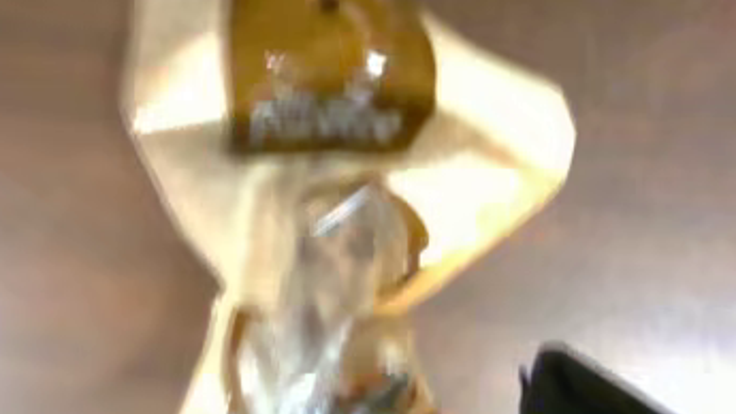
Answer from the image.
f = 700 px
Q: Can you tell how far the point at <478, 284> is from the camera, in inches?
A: About 11.6 inches
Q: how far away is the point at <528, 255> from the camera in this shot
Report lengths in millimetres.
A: About 292 millimetres
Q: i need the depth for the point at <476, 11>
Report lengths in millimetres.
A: About 266 millimetres
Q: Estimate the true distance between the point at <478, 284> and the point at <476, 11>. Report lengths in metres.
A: About 0.109 metres
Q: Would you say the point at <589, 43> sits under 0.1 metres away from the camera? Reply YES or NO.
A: NO
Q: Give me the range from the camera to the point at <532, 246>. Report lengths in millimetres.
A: About 292 millimetres
